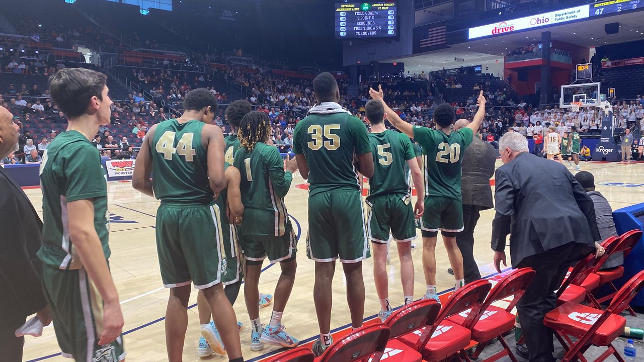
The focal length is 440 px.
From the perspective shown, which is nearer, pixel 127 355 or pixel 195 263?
pixel 195 263

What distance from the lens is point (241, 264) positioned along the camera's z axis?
10.9ft

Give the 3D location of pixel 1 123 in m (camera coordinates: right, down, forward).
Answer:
(-1.48, -0.26, 2.04)

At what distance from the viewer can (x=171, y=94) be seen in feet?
75.0

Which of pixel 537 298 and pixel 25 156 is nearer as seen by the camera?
pixel 537 298

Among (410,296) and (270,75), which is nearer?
(410,296)

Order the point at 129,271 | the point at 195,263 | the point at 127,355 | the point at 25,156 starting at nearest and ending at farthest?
1. the point at 195,263
2. the point at 127,355
3. the point at 129,271
4. the point at 25,156

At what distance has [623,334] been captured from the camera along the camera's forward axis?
3363 millimetres

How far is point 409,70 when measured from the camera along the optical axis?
36.8 metres

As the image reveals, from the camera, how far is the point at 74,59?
23.6m

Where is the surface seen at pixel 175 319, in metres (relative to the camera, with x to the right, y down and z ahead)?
(-0.90, 0.84, 2.70)

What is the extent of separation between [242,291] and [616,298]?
3.22 metres

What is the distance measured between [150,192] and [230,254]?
68cm

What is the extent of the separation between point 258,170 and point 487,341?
204 centimetres

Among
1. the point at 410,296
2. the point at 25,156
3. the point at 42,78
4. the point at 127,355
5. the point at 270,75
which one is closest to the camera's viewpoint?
the point at 127,355

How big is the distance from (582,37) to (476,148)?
26253 millimetres

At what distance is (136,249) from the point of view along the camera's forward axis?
20.7 ft

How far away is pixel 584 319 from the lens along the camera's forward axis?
2.90 m

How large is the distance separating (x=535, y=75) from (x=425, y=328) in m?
31.3

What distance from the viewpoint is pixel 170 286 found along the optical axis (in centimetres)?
274

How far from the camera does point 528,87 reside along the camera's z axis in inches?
1184

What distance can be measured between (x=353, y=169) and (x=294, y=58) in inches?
1241

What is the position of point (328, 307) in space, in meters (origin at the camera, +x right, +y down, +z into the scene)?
(0.04, 0.89, 3.11)
